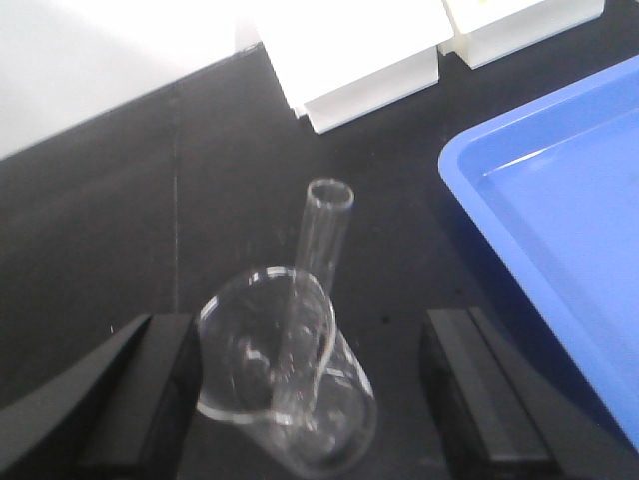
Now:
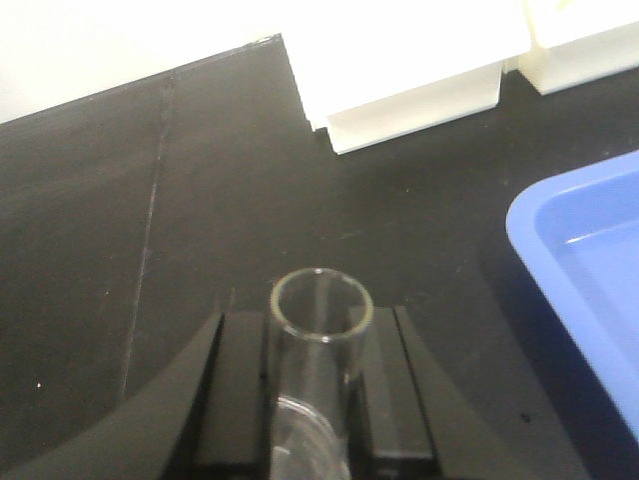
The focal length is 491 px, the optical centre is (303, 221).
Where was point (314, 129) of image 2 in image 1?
[297, 117]
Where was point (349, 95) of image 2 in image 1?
[320, 86]
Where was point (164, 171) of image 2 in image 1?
[181, 165]
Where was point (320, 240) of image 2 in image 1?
hidden
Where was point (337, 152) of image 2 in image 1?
[318, 132]
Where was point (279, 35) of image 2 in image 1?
[261, 43]
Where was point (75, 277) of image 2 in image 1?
[124, 252]
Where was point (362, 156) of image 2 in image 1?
[338, 133]
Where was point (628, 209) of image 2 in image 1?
[527, 145]
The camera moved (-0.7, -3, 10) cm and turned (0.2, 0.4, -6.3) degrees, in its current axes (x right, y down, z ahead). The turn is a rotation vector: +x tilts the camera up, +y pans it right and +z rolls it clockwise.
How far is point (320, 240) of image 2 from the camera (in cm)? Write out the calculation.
In image 1: hidden, so can't triangulate
Depth by eye ≈ 32.7 cm
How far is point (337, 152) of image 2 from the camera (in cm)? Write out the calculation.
In image 1: (318, 132)
Lens distortion: small
Corrected for the turn = (318, 132) rotated by (-0.2, -0.4, 6.3) degrees = (324, 136)
Parallax in y = 136 − 152 = -16 px
Pixels from centre = 136 − 221 = -85 px
Depth = (focal length × move down − pixels from centre × move ahead) / parallax = (491 × (-3) − (-85) × 10) / (-16) = (-1473 − (-850)) / (-16) = -623 / (-16) = 38.9 cm
